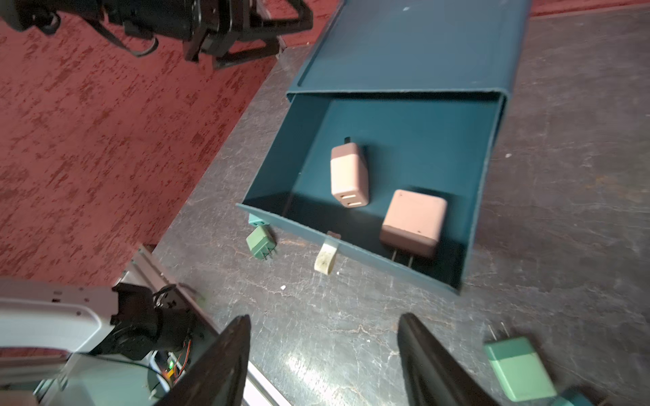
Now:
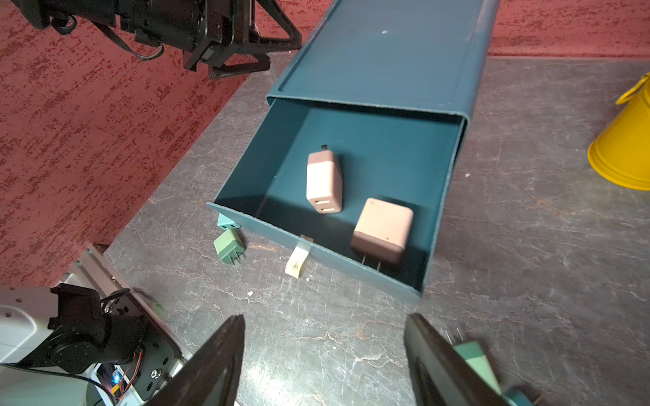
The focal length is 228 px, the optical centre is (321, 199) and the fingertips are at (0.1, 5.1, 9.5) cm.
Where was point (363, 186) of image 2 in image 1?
[391, 177]
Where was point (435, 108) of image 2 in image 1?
[468, 86]
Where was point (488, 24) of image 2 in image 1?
out of view
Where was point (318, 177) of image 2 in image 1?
[342, 171]
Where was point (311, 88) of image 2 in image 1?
[331, 80]
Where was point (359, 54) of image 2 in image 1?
[380, 37]
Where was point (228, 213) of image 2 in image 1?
[256, 212]
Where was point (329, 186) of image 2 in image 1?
[354, 180]
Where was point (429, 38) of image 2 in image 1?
[459, 7]
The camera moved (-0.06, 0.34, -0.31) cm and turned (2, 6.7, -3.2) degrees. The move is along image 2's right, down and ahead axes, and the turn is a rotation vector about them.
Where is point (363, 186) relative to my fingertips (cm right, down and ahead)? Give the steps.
In image 1: (391, 177)
Lens distortion: small
Corrected for the turn = (391, 177) rotated by (-2, -6.7, 3.2) degrees = (363, 189)
Parallax in y = 189 − 186 = 3 px, too small to triangulate
Depth by eye ≈ 23.6 cm
Right of the camera = (x − centre x) × depth / focal length = (363 − 321) × 23.6 / 228 = 4.3 cm
Down from the camera = (y − centre y) × depth / focal length = (186 − 199) × 23.6 / 228 = -1.3 cm
From the fingertips = (right, down, depth) − fingertips = (4.3, -1.3, 23.6) − (0.1, 5.1, 9.5) = (4.2, -6.4, 14.1) cm
If I closed now, would that point be between the fingertips? no
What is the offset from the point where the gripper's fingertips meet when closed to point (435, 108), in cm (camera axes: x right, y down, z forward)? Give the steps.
In image 1: (468, 86)
Lens distortion: small
Corrected for the turn = (468, 86) rotated by (-2, -6.7, 3.2) degrees = (436, 110)
Parallax in y = 110 − 108 = 2 px, too small to triangulate
Depth by eye ≈ 16.3 cm
Right of the camera ≈ 8.2 cm
Down from the camera ≈ -6.1 cm
From the fingertips = (right, down, depth) − fingertips = (8.2, -6.1, 16.3) − (0.1, 5.1, 9.5) = (8.1, -11.2, 6.8) cm
If I closed now, would that point be between the fingertips? no
